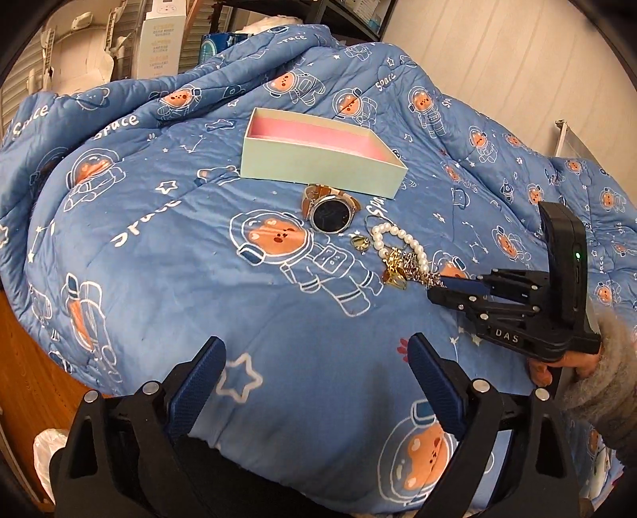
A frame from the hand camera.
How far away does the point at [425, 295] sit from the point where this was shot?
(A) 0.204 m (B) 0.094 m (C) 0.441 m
A
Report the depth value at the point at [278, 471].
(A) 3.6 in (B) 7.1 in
A
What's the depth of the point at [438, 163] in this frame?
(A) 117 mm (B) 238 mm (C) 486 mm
C
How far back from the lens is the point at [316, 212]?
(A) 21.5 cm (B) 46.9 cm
A
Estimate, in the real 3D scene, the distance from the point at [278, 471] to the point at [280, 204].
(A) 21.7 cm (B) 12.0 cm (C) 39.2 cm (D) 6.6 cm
A
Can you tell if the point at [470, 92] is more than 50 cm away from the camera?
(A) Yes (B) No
A
